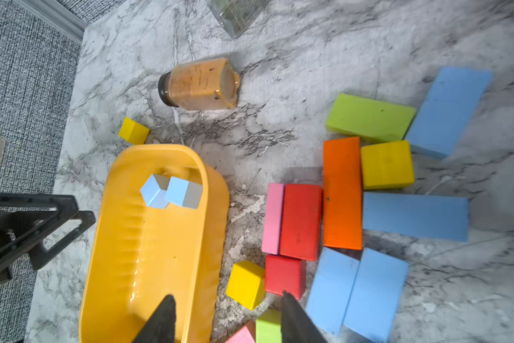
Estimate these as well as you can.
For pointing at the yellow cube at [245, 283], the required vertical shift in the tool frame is down.
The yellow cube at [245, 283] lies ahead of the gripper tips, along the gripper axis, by 0.08 metres.
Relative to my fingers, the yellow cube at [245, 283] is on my right.
